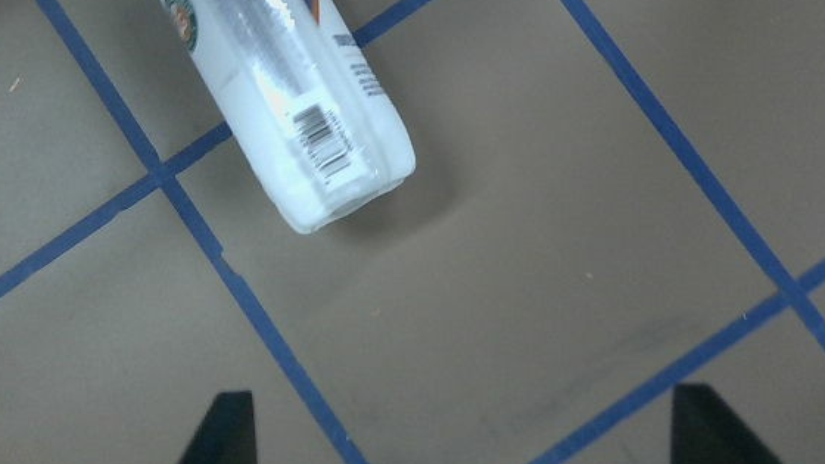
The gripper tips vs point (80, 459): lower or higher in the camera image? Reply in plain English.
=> The gripper tips are higher in the camera image.
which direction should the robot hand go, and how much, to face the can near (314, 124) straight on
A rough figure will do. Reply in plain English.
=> To point right at the can, I need to shift 0.05 m to the left and 0.05 m up.
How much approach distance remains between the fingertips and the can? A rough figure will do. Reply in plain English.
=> The remaining forward travel before the fingers are even with the can is 0.15 m.
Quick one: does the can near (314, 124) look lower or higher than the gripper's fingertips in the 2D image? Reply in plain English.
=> The can near (314, 124) is higher in the 2D image.
